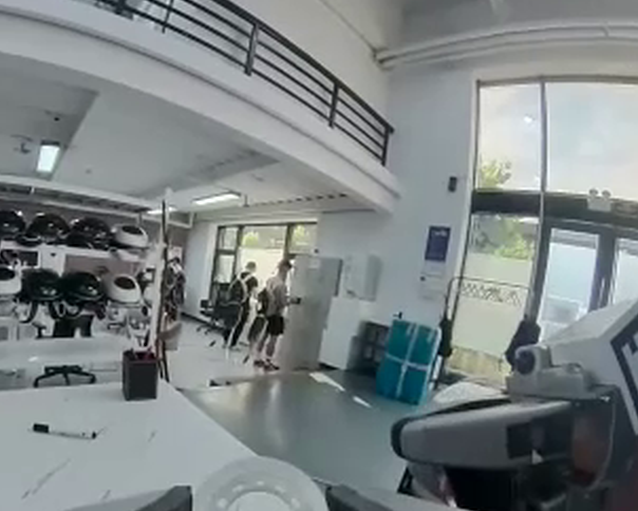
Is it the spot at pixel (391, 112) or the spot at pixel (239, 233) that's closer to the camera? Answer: the spot at pixel (391, 112)
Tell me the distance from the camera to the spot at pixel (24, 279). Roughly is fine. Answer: 1.7 m
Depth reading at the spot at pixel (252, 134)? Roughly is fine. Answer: 2.8 m
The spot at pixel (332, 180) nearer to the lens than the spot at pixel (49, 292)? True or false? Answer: false
